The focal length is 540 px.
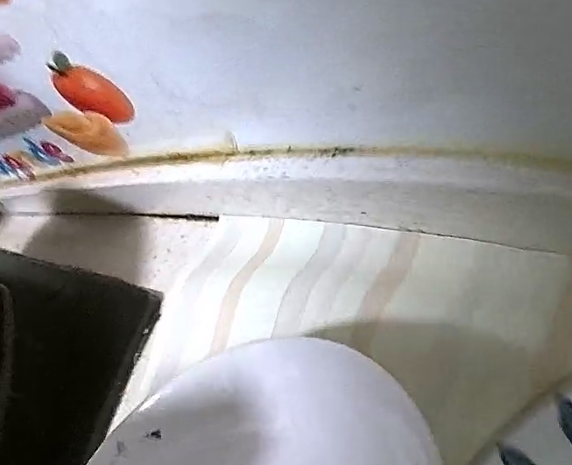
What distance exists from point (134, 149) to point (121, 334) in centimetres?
11.9

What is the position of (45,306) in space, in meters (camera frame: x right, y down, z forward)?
(-0.211, 0.051, 0.438)

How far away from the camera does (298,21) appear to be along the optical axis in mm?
179

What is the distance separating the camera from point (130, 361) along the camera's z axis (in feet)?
1.062

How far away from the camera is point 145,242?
390 mm

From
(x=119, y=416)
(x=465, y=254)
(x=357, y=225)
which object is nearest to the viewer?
(x=465, y=254)

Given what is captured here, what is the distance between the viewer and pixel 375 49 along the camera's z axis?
0.576ft

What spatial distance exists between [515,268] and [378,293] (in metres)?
0.062

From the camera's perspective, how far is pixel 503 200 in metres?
0.190

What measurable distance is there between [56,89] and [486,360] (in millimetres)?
287

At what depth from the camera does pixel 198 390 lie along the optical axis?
18.7cm

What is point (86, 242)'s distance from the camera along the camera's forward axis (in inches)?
18.20

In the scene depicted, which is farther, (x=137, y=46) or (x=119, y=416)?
(x=119, y=416)

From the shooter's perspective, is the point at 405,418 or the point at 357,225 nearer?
the point at 405,418

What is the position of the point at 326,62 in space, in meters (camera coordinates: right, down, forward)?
(0.012, -0.063, 0.194)

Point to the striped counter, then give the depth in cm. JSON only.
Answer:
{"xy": [505, 304], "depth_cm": 19.7}

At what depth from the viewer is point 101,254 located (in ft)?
1.406

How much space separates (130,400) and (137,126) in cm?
16.1
